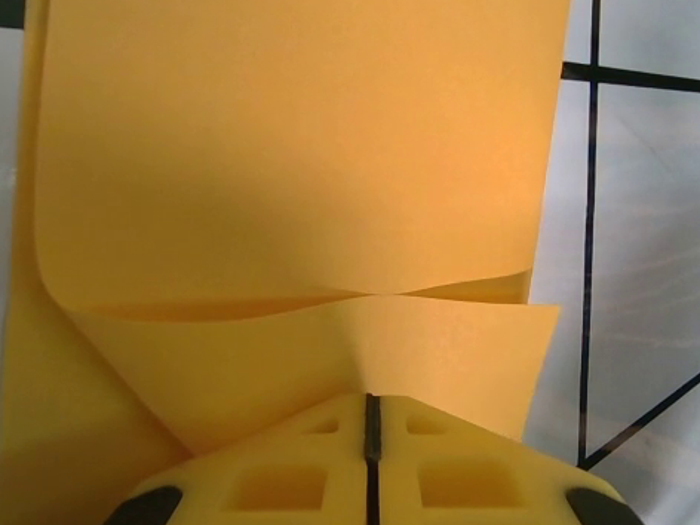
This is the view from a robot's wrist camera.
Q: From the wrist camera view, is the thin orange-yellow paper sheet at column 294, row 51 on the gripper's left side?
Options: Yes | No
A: Yes
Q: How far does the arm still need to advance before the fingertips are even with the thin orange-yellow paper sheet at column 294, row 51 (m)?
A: 0.015 metres.
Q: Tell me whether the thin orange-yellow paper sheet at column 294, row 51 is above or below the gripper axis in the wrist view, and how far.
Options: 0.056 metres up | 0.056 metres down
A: 0.056 metres up
